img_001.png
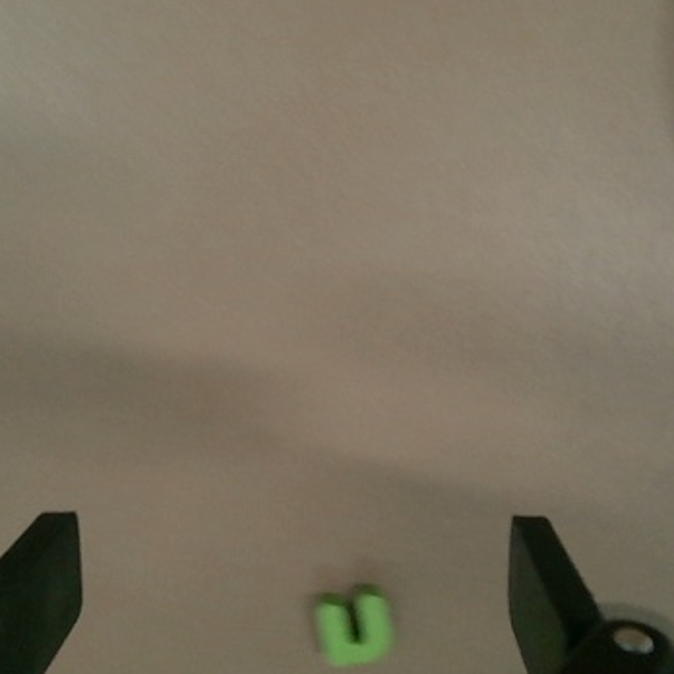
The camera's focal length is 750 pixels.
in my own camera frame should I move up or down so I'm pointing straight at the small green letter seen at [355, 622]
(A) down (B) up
(A)
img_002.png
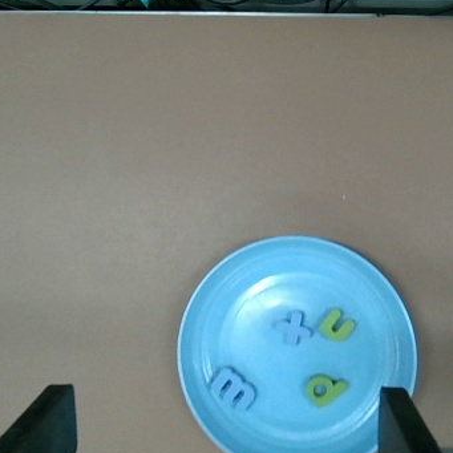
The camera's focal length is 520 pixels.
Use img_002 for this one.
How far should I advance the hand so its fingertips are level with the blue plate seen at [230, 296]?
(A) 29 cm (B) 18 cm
(A)
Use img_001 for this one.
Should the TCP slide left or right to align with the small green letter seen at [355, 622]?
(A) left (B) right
(B)
